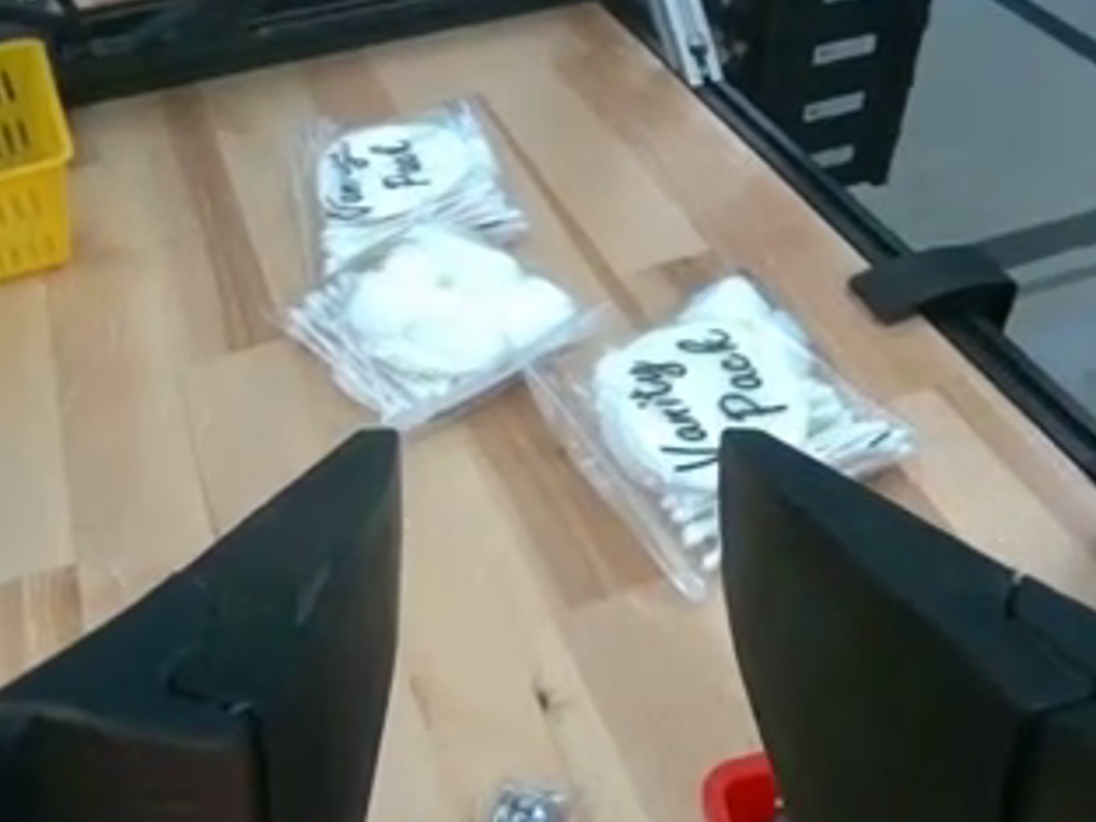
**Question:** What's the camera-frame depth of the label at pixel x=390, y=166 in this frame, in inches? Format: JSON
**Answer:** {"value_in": 18.9}

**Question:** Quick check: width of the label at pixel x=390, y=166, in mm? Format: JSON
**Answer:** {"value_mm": 64}

